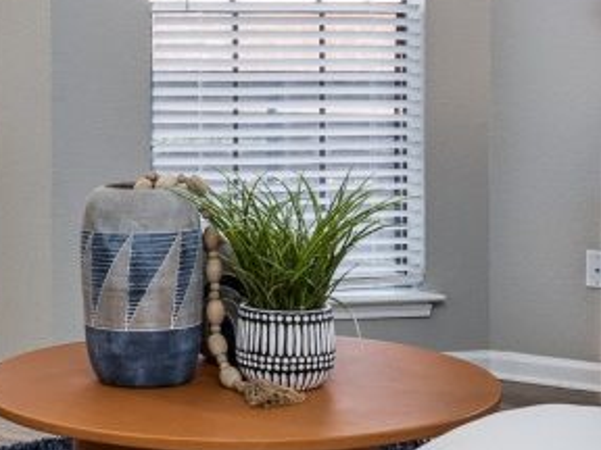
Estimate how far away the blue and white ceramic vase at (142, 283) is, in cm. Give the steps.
Endpoints: (143, 179), (143, 388)
True span ≈ 35.9 cm
Span in pixels = 388 - 179 = 209 px
Focal length ≈ 1470 px
Distance = focal length * true span / span in pixels = 1470 * 35.9 / 209 = 252.5 cm
